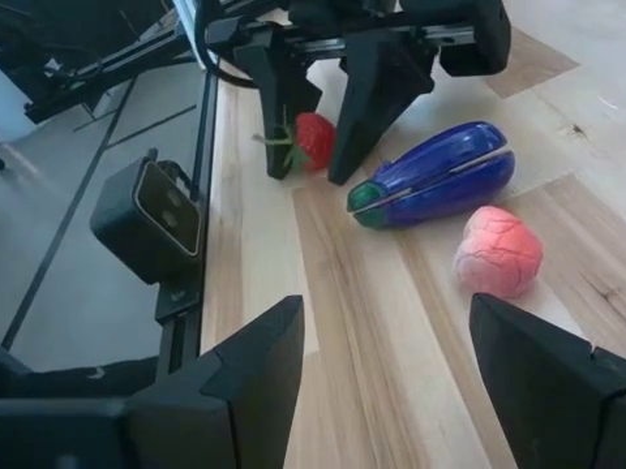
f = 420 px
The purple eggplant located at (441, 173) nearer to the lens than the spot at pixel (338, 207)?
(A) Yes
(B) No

A

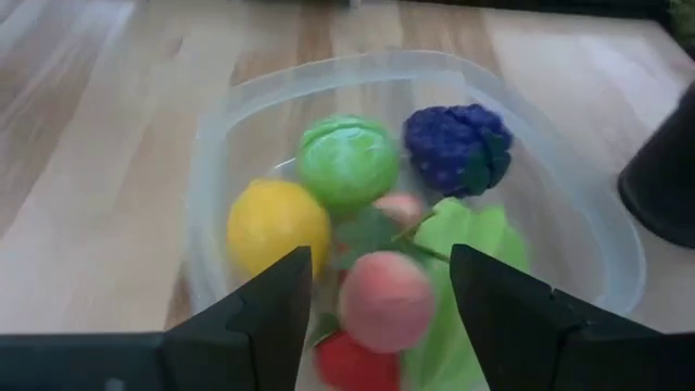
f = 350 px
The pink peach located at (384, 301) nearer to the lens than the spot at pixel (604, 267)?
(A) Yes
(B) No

A

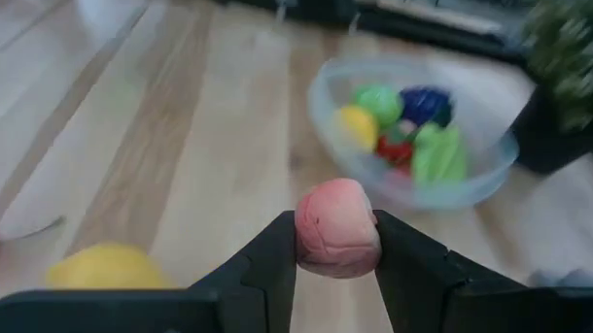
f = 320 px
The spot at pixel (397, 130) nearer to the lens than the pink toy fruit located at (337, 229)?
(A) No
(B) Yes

A

